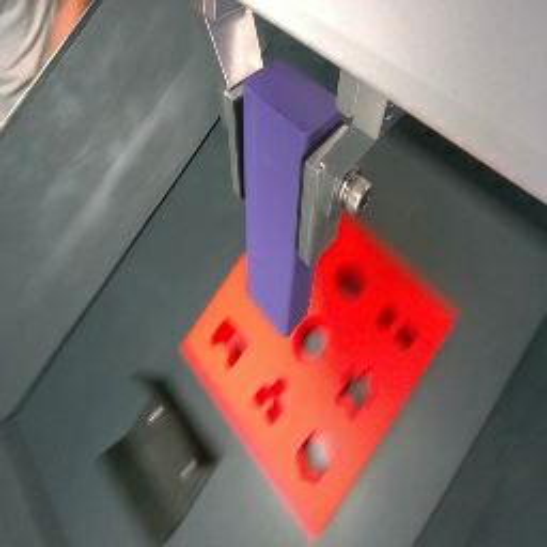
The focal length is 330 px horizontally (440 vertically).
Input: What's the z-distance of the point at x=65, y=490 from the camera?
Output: Depth: 47.9 centimetres.
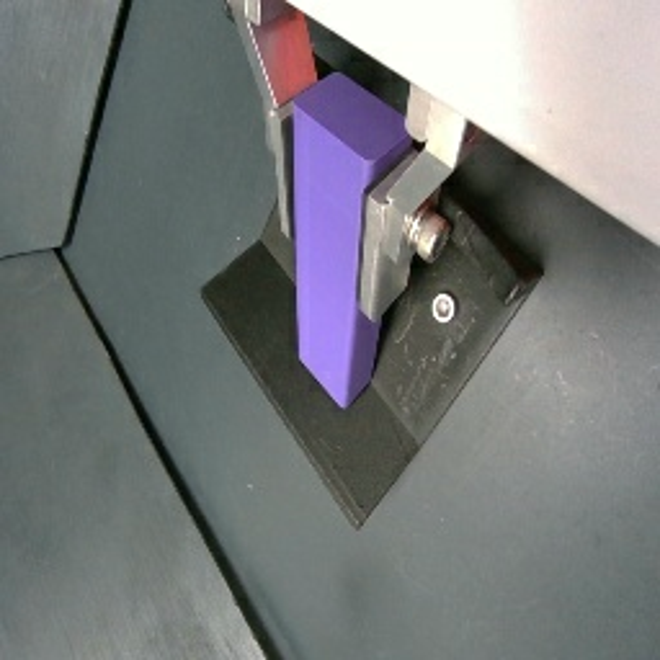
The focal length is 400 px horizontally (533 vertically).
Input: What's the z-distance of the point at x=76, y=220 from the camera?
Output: Depth: 34.0 centimetres.
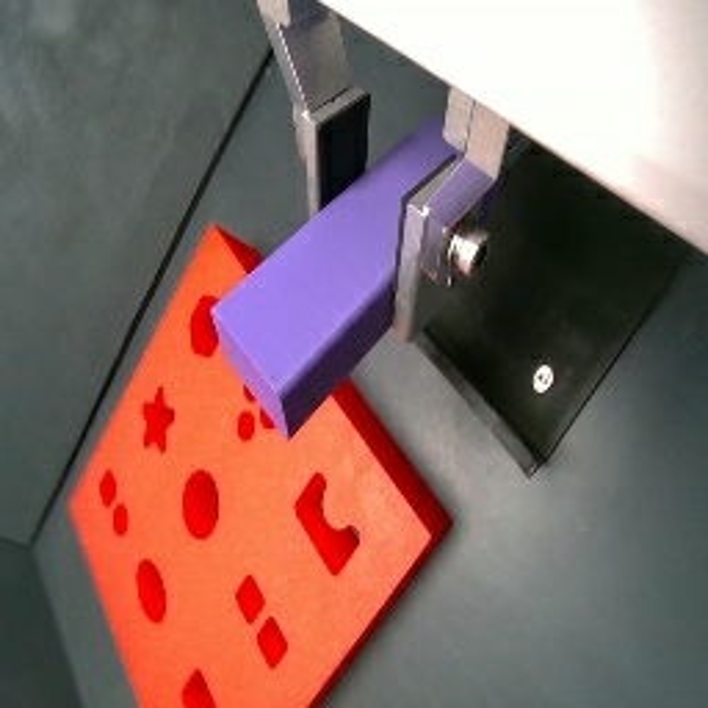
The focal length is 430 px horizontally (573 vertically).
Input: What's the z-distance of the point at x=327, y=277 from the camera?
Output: Depth: 14.7 centimetres.
